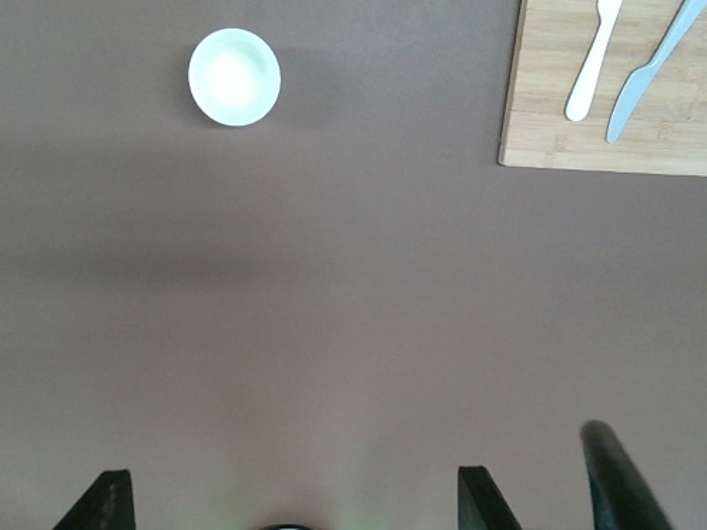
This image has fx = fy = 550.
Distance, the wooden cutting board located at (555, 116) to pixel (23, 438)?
69.4 centimeters
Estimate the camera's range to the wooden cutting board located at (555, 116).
56.8 centimeters
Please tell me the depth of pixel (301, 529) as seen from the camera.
71.4 centimeters
